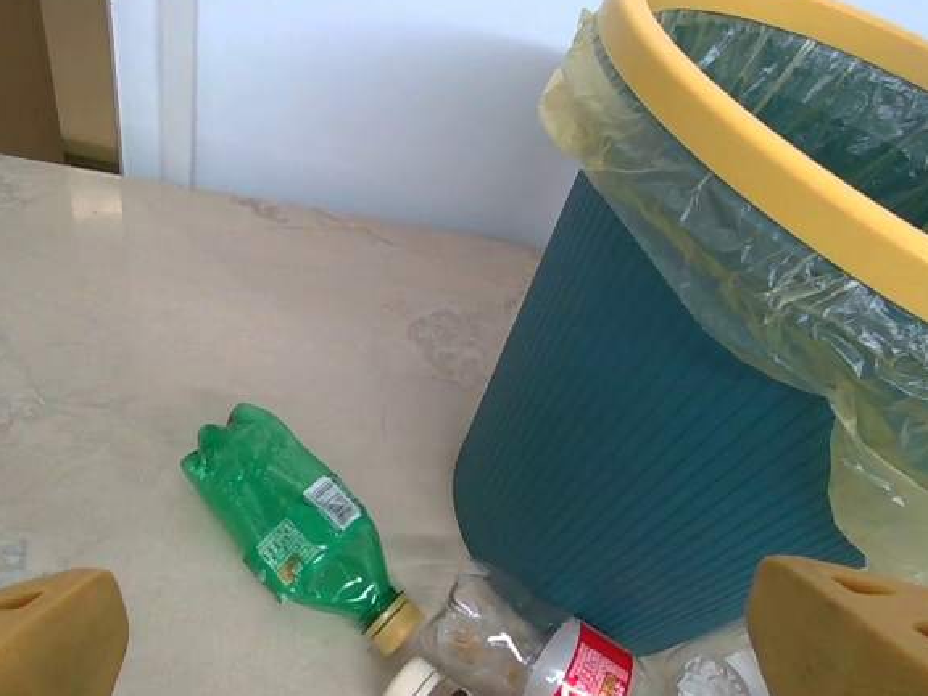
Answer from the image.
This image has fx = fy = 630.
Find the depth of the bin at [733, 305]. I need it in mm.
approximately 171 mm
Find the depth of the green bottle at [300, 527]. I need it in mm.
approximately 344 mm
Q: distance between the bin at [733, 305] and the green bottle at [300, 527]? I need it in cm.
approximately 25.4 cm
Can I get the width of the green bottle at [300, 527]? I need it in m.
approximately 0.064 m
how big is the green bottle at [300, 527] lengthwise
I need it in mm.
approximately 158 mm
